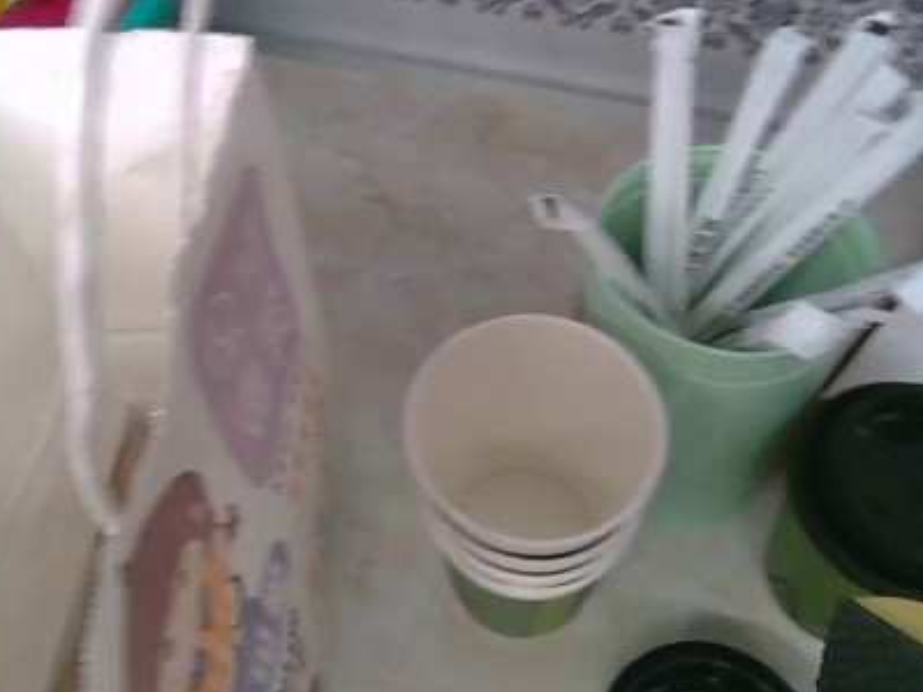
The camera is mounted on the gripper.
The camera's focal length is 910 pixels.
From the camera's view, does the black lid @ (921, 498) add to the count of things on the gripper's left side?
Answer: no
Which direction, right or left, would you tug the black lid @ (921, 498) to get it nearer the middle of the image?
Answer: left
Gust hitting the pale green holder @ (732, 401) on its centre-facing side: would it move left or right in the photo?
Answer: right
